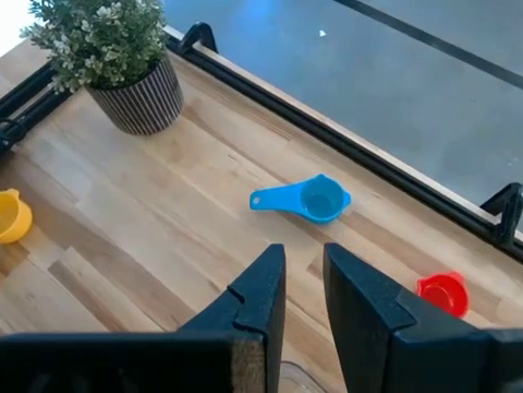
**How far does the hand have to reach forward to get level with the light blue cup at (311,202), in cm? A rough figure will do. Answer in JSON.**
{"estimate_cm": 38}

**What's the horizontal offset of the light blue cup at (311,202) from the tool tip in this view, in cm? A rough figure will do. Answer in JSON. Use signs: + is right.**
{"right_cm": 4}

